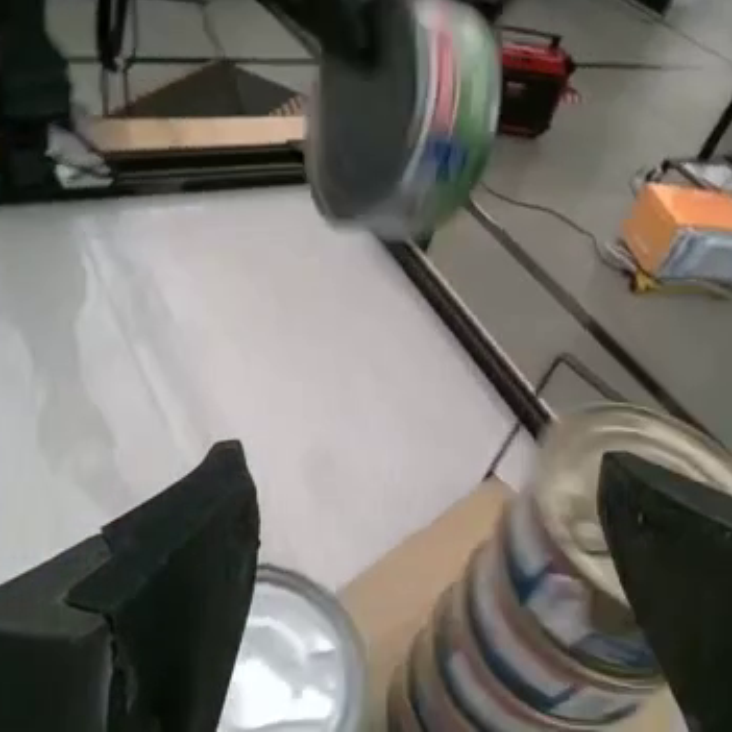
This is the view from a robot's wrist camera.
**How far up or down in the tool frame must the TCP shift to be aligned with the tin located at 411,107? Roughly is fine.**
6 centimetres up.

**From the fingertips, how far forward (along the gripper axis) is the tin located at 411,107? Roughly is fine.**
About 15 centimetres.

